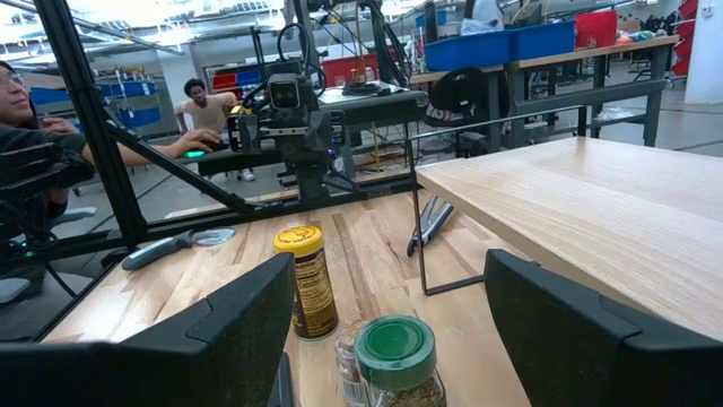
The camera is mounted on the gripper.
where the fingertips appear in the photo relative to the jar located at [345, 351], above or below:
above
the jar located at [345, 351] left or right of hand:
left
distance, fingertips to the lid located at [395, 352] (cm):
10.2
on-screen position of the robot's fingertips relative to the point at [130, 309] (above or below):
above
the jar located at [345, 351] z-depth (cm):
27.8
